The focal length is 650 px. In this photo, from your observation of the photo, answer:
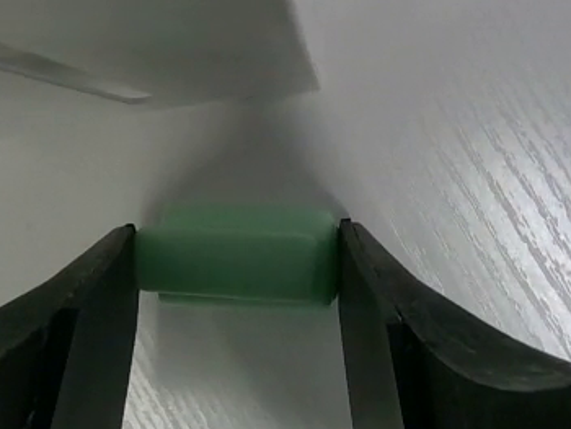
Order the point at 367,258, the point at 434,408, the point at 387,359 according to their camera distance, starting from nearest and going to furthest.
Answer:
1. the point at 434,408
2. the point at 387,359
3. the point at 367,258

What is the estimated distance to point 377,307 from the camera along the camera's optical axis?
0.096 meters

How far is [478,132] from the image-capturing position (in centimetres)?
14.6

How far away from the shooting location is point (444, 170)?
148mm

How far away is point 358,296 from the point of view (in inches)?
4.41

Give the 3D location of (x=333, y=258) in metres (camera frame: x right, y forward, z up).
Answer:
(0.010, 0.139, -0.009)

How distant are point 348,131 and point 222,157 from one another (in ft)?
0.099

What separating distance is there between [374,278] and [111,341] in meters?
0.046

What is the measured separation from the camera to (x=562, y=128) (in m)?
0.145

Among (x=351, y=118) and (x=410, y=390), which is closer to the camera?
(x=410, y=390)

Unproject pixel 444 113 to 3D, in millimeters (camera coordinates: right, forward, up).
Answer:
(36, 147, 23)

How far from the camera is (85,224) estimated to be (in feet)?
0.513

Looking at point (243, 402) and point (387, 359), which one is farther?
point (243, 402)

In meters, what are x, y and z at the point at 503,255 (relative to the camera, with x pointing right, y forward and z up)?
(0.049, 0.149, -0.009)

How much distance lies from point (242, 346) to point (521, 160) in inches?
3.04

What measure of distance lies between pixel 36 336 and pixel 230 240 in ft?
0.184

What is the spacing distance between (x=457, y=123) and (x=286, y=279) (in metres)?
0.053

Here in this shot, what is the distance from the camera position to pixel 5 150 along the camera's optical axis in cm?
15.6

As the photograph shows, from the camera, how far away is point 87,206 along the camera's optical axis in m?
0.156

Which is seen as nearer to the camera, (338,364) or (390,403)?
(390,403)

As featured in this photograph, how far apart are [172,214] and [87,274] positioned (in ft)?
0.122

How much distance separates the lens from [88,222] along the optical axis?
0.156m

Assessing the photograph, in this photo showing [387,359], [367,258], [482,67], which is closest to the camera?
[387,359]
